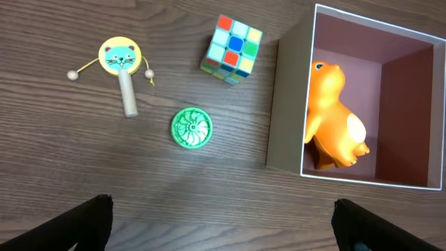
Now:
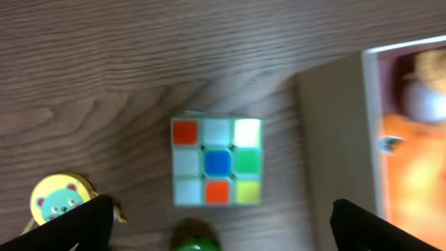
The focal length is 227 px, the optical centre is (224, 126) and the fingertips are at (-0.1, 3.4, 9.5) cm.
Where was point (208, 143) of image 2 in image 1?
[234, 33]
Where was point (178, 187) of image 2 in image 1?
[212, 46]
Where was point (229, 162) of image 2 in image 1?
[241, 46]
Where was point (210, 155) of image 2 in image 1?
[233, 39]
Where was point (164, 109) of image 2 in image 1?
[202, 29]
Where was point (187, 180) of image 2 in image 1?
[218, 46]
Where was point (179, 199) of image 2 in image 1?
[210, 54]
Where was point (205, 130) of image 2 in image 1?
[234, 26]
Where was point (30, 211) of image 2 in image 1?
[97, 53]
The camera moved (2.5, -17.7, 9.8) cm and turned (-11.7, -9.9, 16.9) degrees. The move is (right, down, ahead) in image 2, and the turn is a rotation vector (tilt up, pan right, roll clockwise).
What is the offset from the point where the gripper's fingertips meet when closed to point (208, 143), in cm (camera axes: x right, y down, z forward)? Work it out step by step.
In image 1: (234, 33)
Lens distortion: small
Corrected for the turn = (234, 33) rotated by (11.7, 9.9, -16.9) degrees = (238, -33)
Disparity in y = -33 - 143 = -176 px
Pixels from centre = -33 - 126 = -159 px
Depth = (focal length * move down - pixels from centre * move ahead) / disparity = (227 * (-17.7) - (-159) * 9.8) / (-176) = (-4017.9 - (-1558.2)) / (-176) = -2459.7 / (-176) = 14.0 cm
Right of the camera = (x - centre x) * depth / focal length = (208 - 224) * 14.0 / 227 = -1.0 cm
Down from the camera = (y - centre y) * depth / focal length = (143 - 126) * 14.0 / 227 = 1.0 cm
Offset = (right, down, depth) - fingertips = (-1.0, 1.0, 14.0) - (-0.1, 3.4, 9.5) = (-0.9, -2.4, 4.5) cm
Between the fingers? no
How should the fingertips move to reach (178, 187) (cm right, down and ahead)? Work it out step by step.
In image 1: (212, 46)
Lens distortion: small
Corrected for the turn = (212, 46) rotated by (11.7, 9.9, -16.9) degrees = (219, -8)
Disparity in y = -8 - 187 = -195 px
Pixels from centre = -8 - 126 = -134 px
Depth = (focal length * move down - pixels from centre * move ahead) / disparity = (227 * (-17.7) - (-134) * 9.8) / (-195) = (-4017.9 - (-1313.2)) / (-195) = -2704.7 / (-195) = 13.9 cm
Right of the camera = (x - centre x) * depth / focal length = (178 - 224) * 13.9 / 227 = -2.8 cm
Down from the camera = (y - centre y) * depth / focal length = (187 - 126) * 13.9 / 227 = 3.7 cm
Offset = (right, down, depth) - fingertips = (-2.8, 3.7, 13.9) - (-0.1, 3.4, 9.5) = (-2.7, 0.3, 4.4) cm
Between the fingers? no
